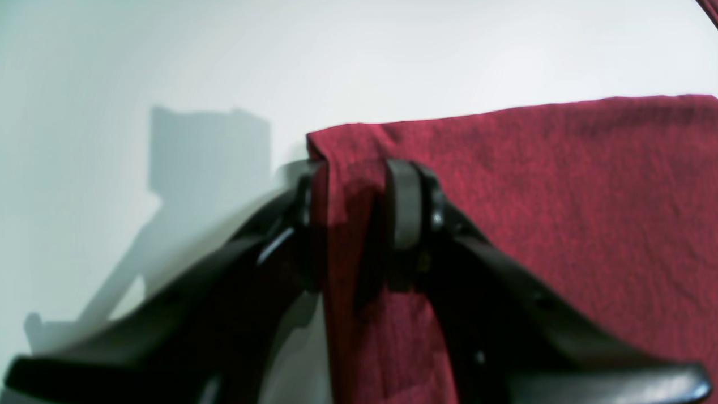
How far apart, point to point, are the spot at pixel (237, 55) and the spot at pixel (629, 206), in inches? Answer in JSON.
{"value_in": 8.0}
What's the range from the camera to the spot at pixel (660, 152), in inches? Answer in JSON.
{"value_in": 6.4}
Range to the spot at pixel (237, 55), in inches? Answer in JSON.
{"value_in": 5.3}
I'd like the distance from the camera to the spot at pixel (629, 206). In inches, please. Answer in JSON.
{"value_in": 6.0}
Estimate the true distance between the spot at pixel (217, 73) and the spot at pixel (648, 320). In inches, please. Answer in JSON.
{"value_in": 8.9}
For the log: distance between the spot at pixel (660, 152) and the spot at pixel (20, 35), in inches? Answer in JSON.
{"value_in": 12.0}
